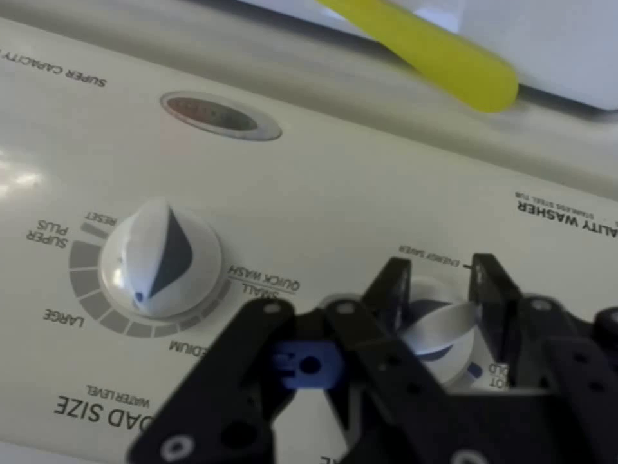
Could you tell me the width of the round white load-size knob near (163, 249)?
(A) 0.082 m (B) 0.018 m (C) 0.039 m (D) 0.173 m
C
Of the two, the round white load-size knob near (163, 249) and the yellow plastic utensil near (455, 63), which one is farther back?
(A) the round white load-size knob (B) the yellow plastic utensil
B
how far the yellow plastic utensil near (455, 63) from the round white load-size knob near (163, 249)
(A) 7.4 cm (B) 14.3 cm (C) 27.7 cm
B
